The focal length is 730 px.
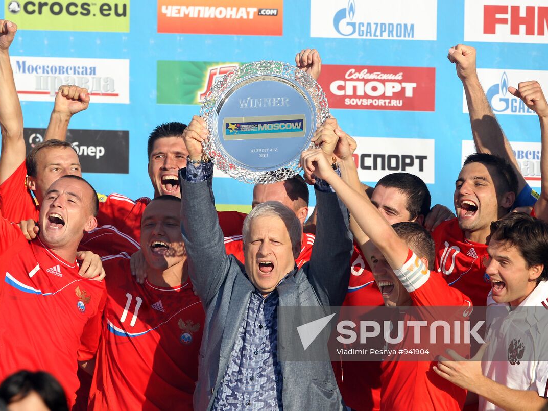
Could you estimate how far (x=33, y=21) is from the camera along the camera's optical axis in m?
5.60

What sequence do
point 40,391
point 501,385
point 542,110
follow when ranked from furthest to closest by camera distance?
1. point 542,110
2. point 501,385
3. point 40,391

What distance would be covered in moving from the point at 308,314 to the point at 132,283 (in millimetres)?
1073

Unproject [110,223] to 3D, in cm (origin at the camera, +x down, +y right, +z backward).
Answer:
(12, -106, -471)

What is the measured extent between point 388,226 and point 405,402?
0.74m

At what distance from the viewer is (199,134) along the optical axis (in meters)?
3.15

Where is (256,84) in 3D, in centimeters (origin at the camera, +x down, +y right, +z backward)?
(-56, -8, -340)

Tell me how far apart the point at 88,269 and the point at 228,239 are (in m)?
0.91

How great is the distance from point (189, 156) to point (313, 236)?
56.2 inches

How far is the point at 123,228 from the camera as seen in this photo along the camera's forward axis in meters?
4.63

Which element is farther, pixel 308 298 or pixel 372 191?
pixel 372 191

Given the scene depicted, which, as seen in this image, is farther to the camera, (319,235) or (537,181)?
(537,181)

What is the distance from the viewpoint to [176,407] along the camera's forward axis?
3.61 metres

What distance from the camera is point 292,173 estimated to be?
10.7 feet

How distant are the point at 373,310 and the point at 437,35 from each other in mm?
3056

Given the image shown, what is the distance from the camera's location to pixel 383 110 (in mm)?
5841

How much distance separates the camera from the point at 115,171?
18.8 feet

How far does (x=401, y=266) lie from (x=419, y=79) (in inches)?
122

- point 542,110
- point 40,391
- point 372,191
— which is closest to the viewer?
point 40,391

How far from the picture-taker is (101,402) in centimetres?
361

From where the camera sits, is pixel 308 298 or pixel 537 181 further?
pixel 537 181

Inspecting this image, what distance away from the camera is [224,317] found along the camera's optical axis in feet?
10.4

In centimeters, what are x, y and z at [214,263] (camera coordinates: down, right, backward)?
(25, -26, -320)
